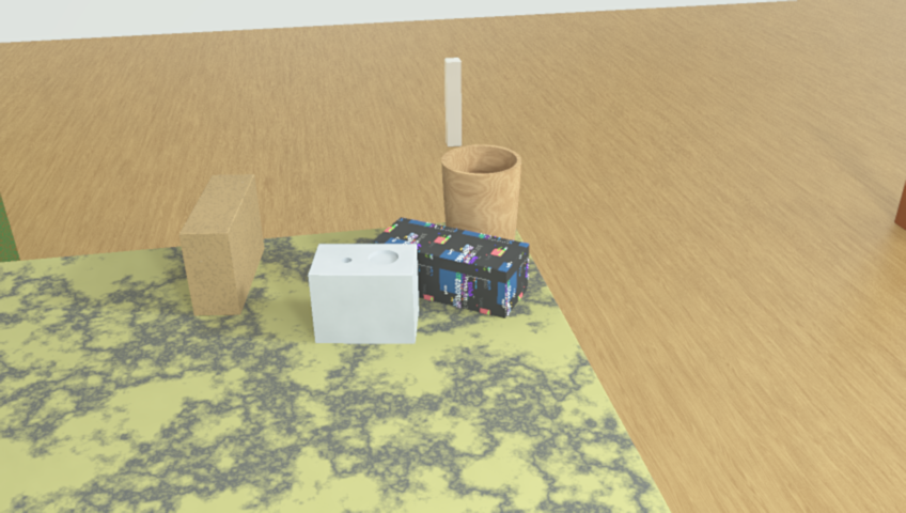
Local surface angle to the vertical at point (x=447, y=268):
0°
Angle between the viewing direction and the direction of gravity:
61°
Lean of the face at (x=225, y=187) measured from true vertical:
90°
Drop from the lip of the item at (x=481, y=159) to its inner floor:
101 millimetres
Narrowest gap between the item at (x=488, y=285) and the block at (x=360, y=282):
20 millimetres
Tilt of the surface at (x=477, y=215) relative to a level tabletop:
87°
